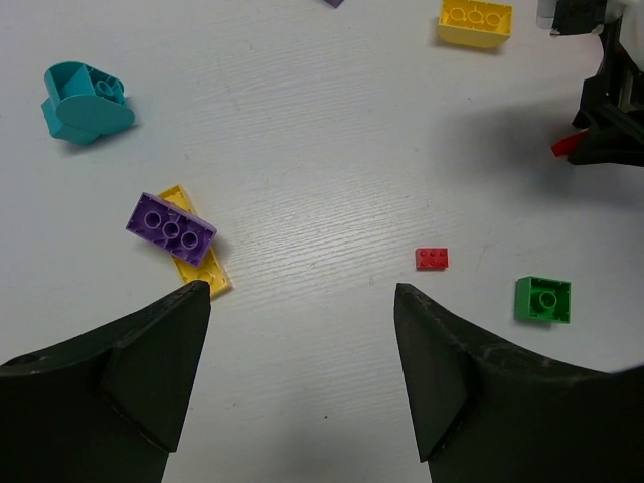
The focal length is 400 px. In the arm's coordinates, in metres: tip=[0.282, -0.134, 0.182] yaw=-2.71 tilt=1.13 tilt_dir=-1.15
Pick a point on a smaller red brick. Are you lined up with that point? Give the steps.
Smaller red brick: at (432, 260)
Spot straight below the gripper: (303, 318)
Offset right in the image ≈ 0.102 m
Offset up in the image ≈ 0.045 m
Image right, in the arm's axes = (cos(yaw), sin(yaw)) = (cos(-2.71), sin(-2.71)) = (-0.908, -0.418)
Image up, in the arm's axes = (-sin(yaw), cos(yaw)) = (0.418, -0.908)
Move = offset right × image right + offset up × image up = 0.102 × (-0.908, -0.418) + 0.045 × (0.418, -0.908) = (-0.074, -0.083) m
Goal = tip + move = (0.282, -0.134) + (-0.074, -0.083) = (0.208, -0.217) m
Length of the move = √((-0.074)² + (-0.083)²) = 0.111 m
Lined up (within 0.02 m)? 0.111 ≥ 0.02, so no
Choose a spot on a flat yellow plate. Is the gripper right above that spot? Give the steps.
Flat yellow plate: at (205, 269)
Spot straight below the gripper: (303, 318)
Offset right in the image ≈ -0.079 m
Offset up in the image ≈ 0.037 m
Image right, in the arm's axes = (cos(yaw), sin(yaw)) = (cos(-2.71), sin(-2.71)) = (-0.908, -0.418)
Image up, in the arm's axes = (-sin(yaw), cos(yaw)) = (0.418, -0.908)
Move = offset right × image right + offset up × image up = -0.079 × (-0.908, -0.418) + 0.037 × (0.418, -0.908) = (0.087, -0.001) m
Goal = tip + move = (0.282, -0.134) + (0.087, -0.001) = (0.369, -0.135) m
Length of the move = √(0.087² + (-0.001)²) = 0.087 m
Lined up (within 0.02 m)? 0.087 ≥ 0.02, so no
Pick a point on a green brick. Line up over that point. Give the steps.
Green brick: at (543, 300)
Spot straight below the gripper: (303, 318)
Offset right in the image ≈ 0.189 m
Offset up in the image ≈ 0.013 m
Image right, in the arm's axes = (cos(yaw), sin(yaw)) = (cos(-2.71), sin(-2.71)) = (-0.908, -0.418)
Image up, in the arm's axes = (-sin(yaw), cos(yaw)) = (0.418, -0.908)
Move = offset right × image right + offset up × image up = 0.189 × (-0.908, -0.418) + 0.013 × (0.418, -0.908) = (-0.166, -0.091) m
Goal = tip + move = (0.282, -0.134) + (-0.166, -0.091) = (0.116, -0.225) m
Length of the move = √((-0.166)² + (-0.091)²) = 0.189 m
Already lined up (within 0.02 m)? 0.189 ≥ 0.02, so no
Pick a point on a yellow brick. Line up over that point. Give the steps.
Yellow brick: at (475, 19)
Spot straight below the gripper: (303, 318)
Offset right in the image ≈ 0.151 m
Offset up in the image ≈ 0.262 m
Image right, in the arm's axes = (cos(yaw), sin(yaw)) = (cos(-2.71), sin(-2.71)) = (-0.908, -0.418)
Image up, in the arm's axes = (-sin(yaw), cos(yaw)) = (0.418, -0.908)
Move = offset right × image right + offset up × image up = 0.151 × (-0.908, -0.418) + 0.262 × (0.418, -0.908) = (-0.028, -0.301) m
Goal = tip + move = (0.282, -0.134) + (-0.028, -0.301) = (0.254, -0.435) m
Length of the move = √((-0.028)² + (-0.301)²) = 0.302 m
Already lined up (within 0.02 m)? 0.302 ≥ 0.02, so no
